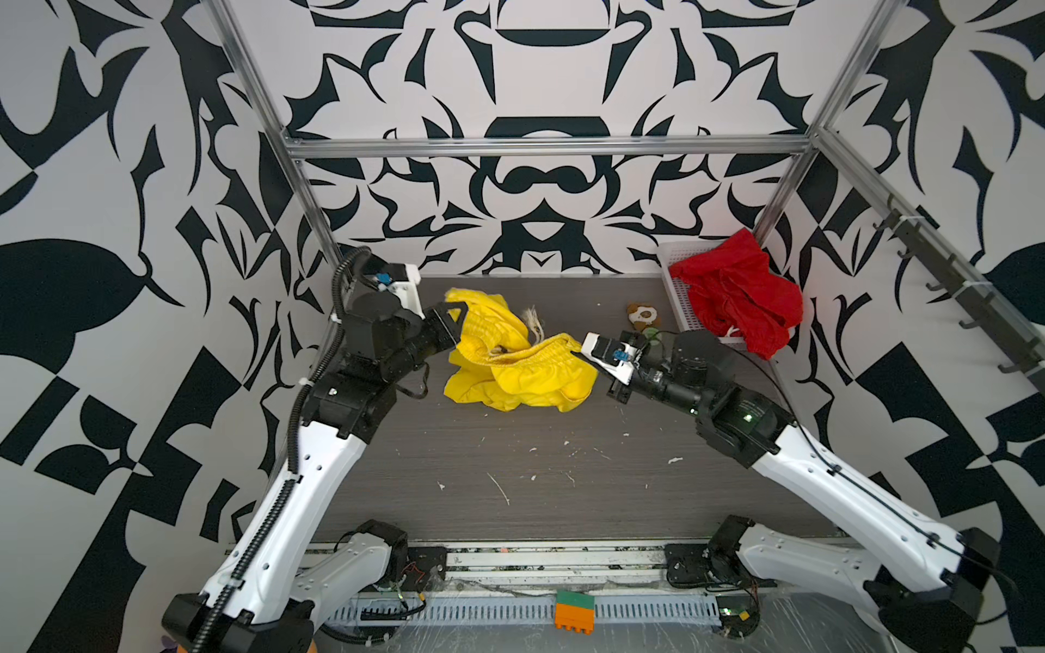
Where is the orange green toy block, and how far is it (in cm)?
(575, 610), 70.1 cm
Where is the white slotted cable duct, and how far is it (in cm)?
(527, 608), 71.9 cm
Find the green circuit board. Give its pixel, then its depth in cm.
(738, 613), 72.1 cm
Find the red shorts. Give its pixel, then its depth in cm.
(732, 285), 107.2 cm
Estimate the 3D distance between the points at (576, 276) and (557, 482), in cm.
65.1
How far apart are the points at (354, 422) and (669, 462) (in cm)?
68.9
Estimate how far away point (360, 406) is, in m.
0.46
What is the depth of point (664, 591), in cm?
73.3
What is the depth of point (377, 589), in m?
0.73
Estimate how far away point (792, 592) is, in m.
0.73
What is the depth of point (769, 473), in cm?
48.4
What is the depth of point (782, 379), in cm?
107.5
